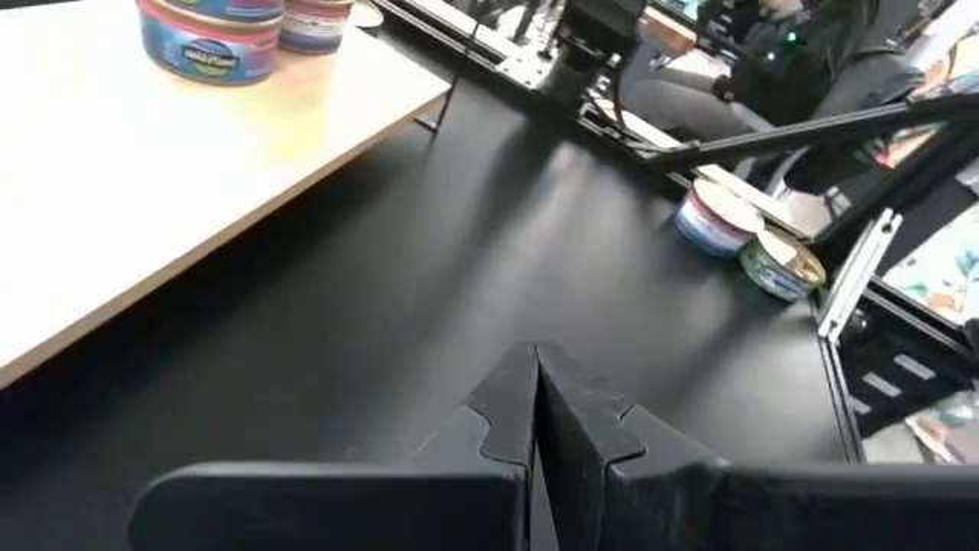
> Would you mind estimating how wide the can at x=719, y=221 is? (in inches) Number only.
3.1
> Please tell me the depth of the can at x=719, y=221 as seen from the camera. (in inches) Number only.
19.8
